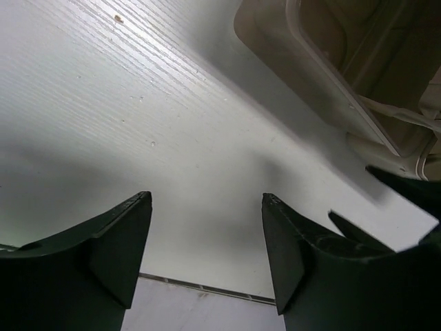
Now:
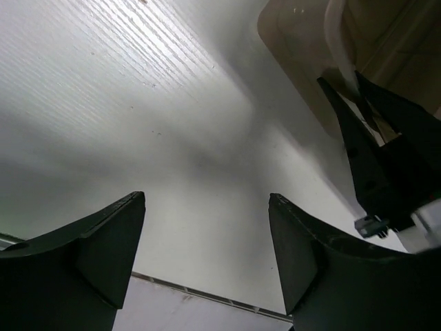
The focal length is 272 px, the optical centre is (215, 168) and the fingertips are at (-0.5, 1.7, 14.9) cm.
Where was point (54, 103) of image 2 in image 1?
[50, 126]
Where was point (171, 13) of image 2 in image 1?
[148, 27]
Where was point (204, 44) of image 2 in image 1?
[184, 51]
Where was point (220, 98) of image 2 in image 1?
[209, 101]
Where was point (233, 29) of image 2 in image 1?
[211, 32]
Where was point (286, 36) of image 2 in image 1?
[265, 33]
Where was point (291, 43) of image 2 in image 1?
[271, 39]
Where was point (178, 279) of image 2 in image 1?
[191, 278]
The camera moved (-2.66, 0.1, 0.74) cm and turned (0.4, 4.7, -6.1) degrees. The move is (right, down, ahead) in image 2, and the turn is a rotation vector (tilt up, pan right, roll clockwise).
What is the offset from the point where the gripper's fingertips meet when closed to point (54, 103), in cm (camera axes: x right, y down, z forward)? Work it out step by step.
In image 1: (50, 126)
Lens distortion: small
Without the rotation = (50, 126) rotated by (-0.4, -4.7, 6.1) degrees = (24, 106)
Shift in x = 24 - 54 = -30 px
Pixels from centre = 24 - 215 = -191 px
Depth = (focal length * move right - pixels from centre * move ahead) / shift = (272 * (-2.66) - (-191) * 0.74) / (-30) = (-723.52 - (-141.34)) / (-30) = -582.18 / (-30) = 19.4 cm
Right of the camera = (x - centre x) * depth / focal length = (54 - 215) * 19.4 / 272 = -11.5 cm
Down from the camera = (y - centre y) * depth / focal length = (103 - 168) * 19.4 / 272 = -4.6 cm
From the fingertips = (right, down, depth) - fingertips = (-11.5, -4.6, 19.4) - (-0.5, 1.7, 14.9) = (-11.0, -6.3, 4.5) cm
Between the fingers? no
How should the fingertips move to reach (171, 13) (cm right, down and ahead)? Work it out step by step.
In image 1: (148, 27)
Lens distortion: small
Without the rotation = (148, 27) rotated by (-0.4, -4.7, 6.1) degrees = (140, 19)
Shift in x = 140 - 171 = -31 px
Pixels from centre = 140 - 215 = -75 px
Depth = (focal length * move right - pixels from centre * move ahead) / shift = (272 * (-2.66) - (-75) * 0.74) / (-31) = (-723.52 - (-55.5)) / (-31) = -668.02 / (-31) = 21.5 cm
Right of the camera = (x - centre x) * depth / focal length = (171 - 215) * 21.5 / 272 = -3.5 cm
Down from the camera = (y - centre y) * depth / focal length = (13 - 168) * 21.5 / 272 = -12.3 cm
From the fingertips = (right, down, depth) - fingertips = (-3.5, -12.3, 21.5) - (-0.5, 1.7, 14.9) = (-3.0, -14.0, 6.6) cm
Between the fingers? no
